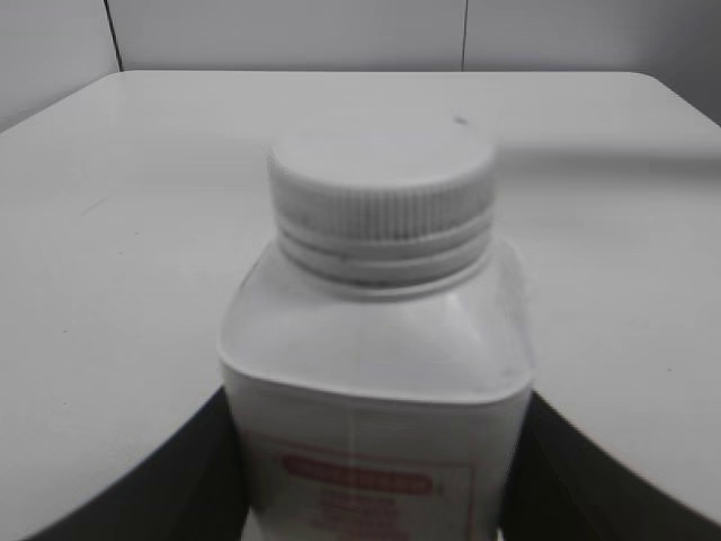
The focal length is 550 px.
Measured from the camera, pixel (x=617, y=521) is 0.068 m away.
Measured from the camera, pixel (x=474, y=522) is 0.094 m away.
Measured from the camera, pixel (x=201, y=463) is 0.084 m away.
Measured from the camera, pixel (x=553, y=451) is 0.086 m away.
